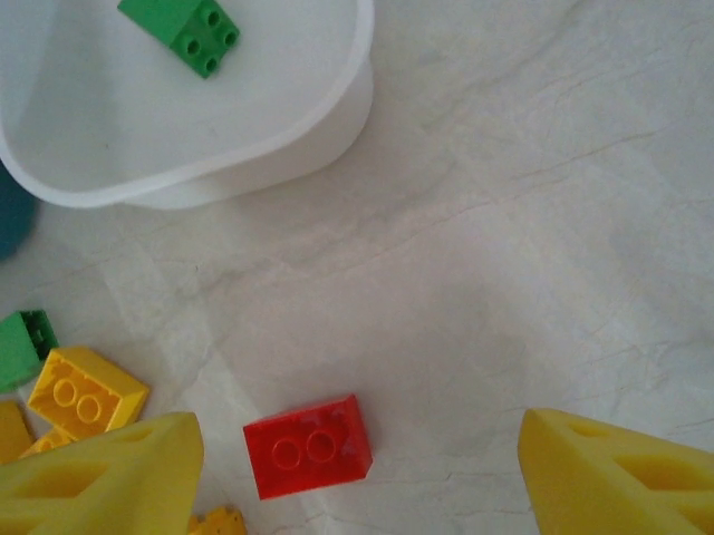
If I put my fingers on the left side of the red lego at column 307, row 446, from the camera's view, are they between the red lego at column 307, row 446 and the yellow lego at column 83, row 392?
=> yes
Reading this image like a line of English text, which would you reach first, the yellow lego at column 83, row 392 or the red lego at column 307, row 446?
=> the yellow lego
